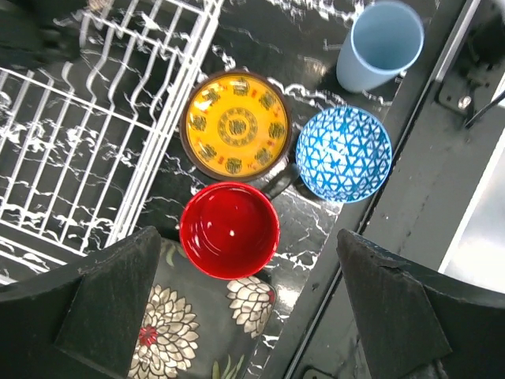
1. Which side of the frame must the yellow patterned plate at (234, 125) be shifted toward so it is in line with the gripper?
Right
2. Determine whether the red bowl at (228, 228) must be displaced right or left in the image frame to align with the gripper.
Right
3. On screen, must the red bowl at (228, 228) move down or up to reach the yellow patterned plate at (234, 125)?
Up
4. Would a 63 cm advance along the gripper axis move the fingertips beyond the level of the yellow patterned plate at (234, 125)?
Yep
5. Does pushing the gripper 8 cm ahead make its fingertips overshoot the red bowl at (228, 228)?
Nope
